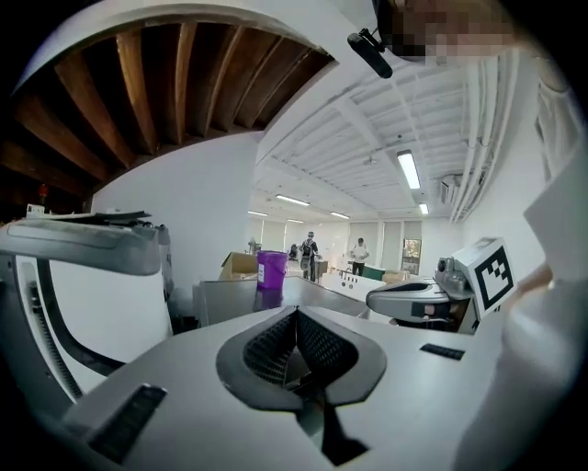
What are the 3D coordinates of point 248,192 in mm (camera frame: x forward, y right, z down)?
(1693, -585, -554)

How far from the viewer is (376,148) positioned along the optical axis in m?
1.573

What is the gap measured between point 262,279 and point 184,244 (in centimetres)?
117.7

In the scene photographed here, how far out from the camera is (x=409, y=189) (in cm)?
260.8

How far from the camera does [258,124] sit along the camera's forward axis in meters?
1.545

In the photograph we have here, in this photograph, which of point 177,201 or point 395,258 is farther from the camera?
point 395,258

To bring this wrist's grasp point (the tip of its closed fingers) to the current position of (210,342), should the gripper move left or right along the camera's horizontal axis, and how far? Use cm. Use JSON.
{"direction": "left", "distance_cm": 4.7}

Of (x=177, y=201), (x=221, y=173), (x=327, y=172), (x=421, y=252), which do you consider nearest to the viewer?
(x=177, y=201)

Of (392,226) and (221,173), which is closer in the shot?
(221,173)

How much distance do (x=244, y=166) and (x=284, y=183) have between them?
82.29 inches

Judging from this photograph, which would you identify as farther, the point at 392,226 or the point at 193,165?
the point at 392,226

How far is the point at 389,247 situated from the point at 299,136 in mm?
5013

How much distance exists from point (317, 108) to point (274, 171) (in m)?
2.005

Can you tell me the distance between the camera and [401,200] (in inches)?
135.44

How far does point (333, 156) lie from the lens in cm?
227.0

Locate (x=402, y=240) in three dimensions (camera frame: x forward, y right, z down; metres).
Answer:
(4.426, 4.086, 0.181)

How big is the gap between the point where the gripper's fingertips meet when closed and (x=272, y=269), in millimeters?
563

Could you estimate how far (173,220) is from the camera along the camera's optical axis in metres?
1.148

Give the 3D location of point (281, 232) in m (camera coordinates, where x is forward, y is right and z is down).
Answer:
(5.418, -0.488, -0.136)

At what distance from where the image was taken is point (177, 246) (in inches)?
47.34

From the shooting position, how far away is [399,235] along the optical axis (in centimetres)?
452.7

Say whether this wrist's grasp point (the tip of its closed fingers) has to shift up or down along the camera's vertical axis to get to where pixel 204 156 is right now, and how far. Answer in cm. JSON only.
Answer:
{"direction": "up", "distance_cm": 93.2}

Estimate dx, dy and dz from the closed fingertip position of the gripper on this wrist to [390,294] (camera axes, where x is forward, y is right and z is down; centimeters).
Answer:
(4.0, 11.8, 2.3)

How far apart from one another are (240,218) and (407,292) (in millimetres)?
1741

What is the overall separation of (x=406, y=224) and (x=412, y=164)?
402.4 centimetres

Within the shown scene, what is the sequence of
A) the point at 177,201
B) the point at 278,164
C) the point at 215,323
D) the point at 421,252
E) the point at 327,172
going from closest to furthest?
the point at 215,323 → the point at 177,201 → the point at 278,164 → the point at 327,172 → the point at 421,252

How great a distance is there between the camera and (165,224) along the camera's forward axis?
1.101m
